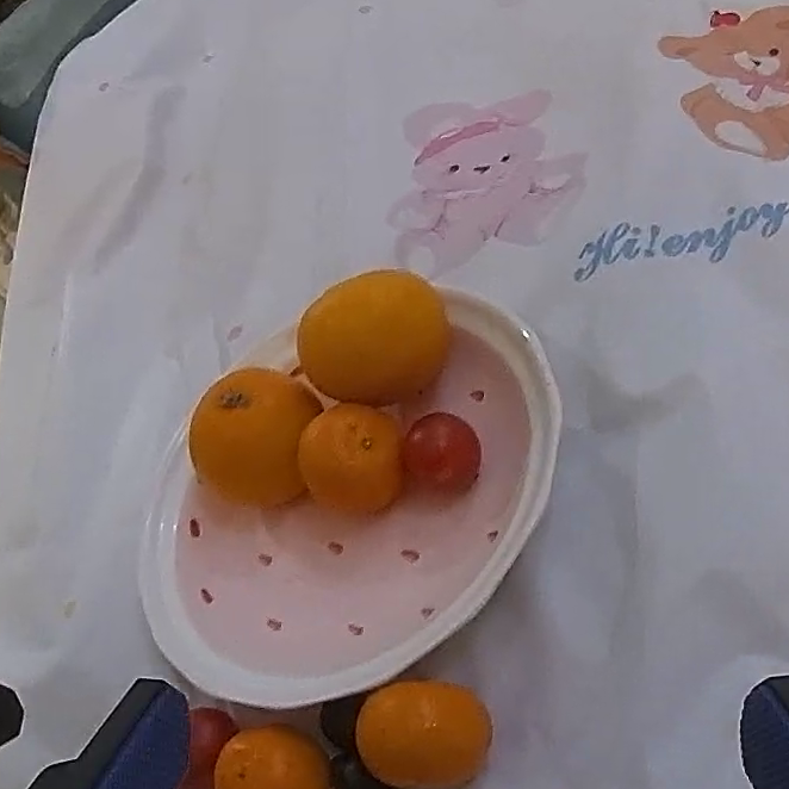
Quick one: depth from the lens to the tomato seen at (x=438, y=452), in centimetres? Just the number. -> 28
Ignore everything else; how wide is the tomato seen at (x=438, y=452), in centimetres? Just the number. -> 3
